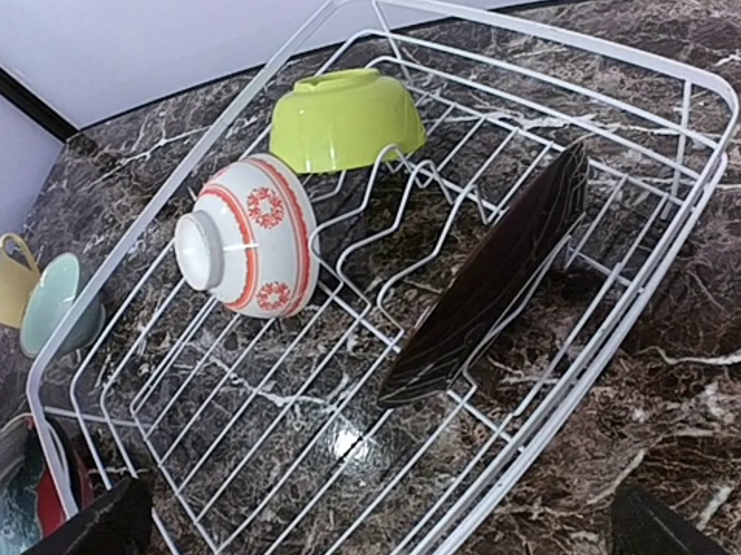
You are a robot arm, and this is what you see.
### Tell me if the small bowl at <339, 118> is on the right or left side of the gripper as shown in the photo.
left

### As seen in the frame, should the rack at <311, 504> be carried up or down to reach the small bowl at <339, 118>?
up

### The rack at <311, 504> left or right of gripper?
left

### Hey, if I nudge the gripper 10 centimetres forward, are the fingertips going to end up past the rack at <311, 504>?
no

